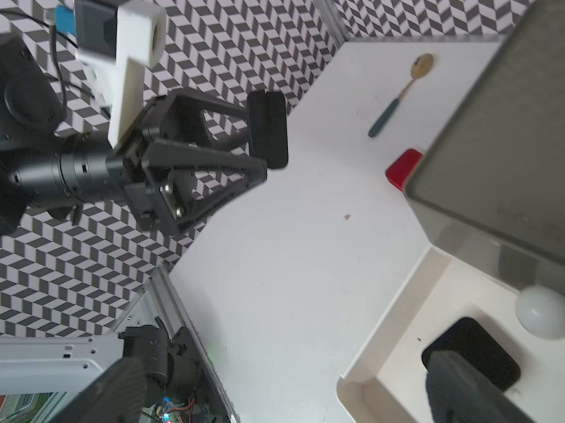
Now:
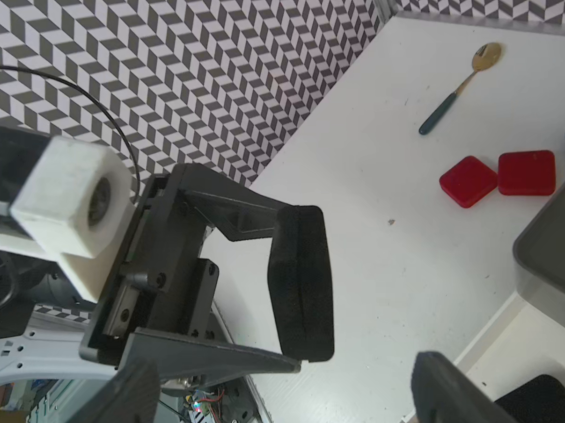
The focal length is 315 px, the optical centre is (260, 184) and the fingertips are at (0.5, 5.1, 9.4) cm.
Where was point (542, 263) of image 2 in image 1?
[430, 197]
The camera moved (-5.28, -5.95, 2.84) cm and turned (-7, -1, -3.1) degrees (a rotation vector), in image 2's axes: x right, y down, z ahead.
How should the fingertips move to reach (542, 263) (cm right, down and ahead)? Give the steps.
Same point in image 1: (430, 197)
Lens distortion: small
Corrected for the turn = (430, 197) rotated by (7, 1, 3.1) degrees = (437, 168)
Shift in x = 437 - 542 = -105 px
Pixels from centre = 437 - 260 = 177 px
Depth = (focal length * move right - pixels from centre * move ahead) / shift = (315 * (-5.28) - 177 * 2.84) / (-105) = (-1663.2 - 502.68) / (-105) = -2165.88 / (-105) = 20.6 cm
Right of the camera: about 18.4 cm
Down from the camera: about 4.8 cm
Offset = (right, down, depth) - fingertips = (18.4, 4.8, 20.6) - (0.5, 5.1, 9.4) = (17.9, -0.3, 11.2) cm
Between the fingers? no
